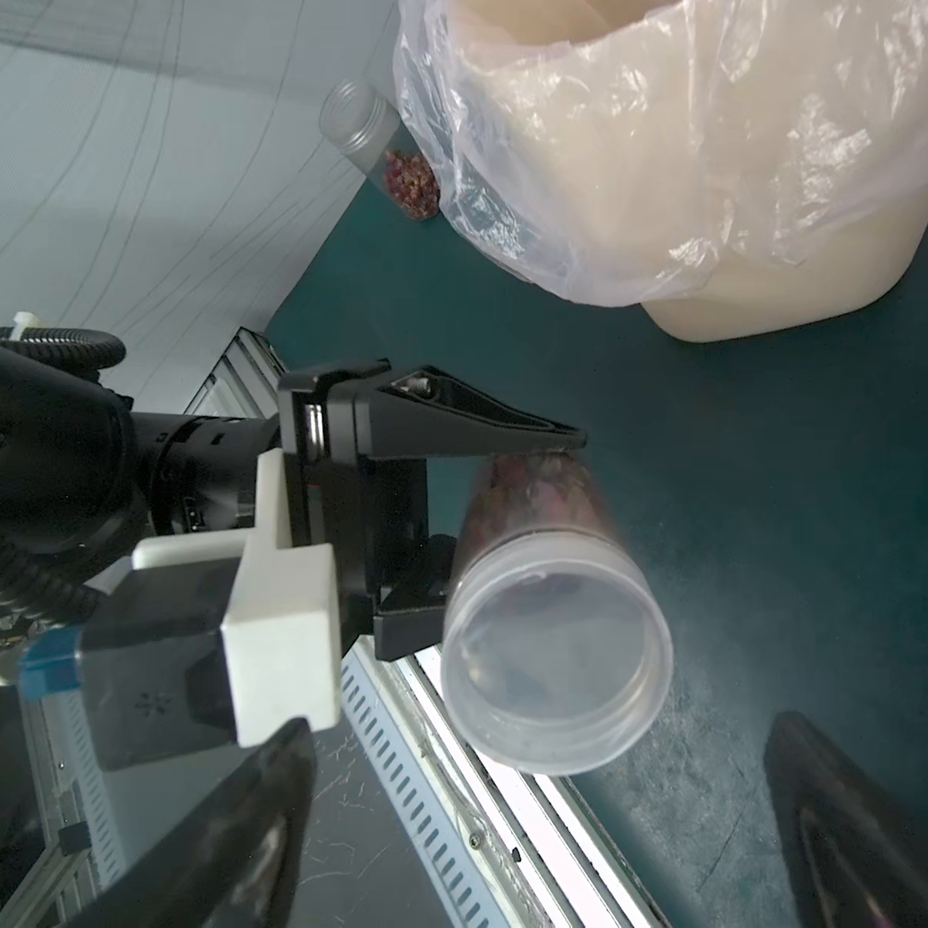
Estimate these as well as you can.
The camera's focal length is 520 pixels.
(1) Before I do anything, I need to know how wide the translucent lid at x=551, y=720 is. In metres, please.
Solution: Maybe 0.056 metres.
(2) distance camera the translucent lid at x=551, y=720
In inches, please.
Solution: Somewhere near 5.2 inches.
